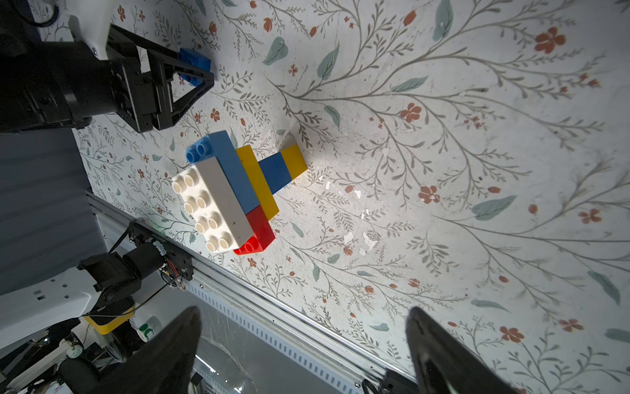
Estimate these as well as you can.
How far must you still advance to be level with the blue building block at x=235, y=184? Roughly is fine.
It's 10cm.

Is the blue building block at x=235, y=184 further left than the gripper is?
yes

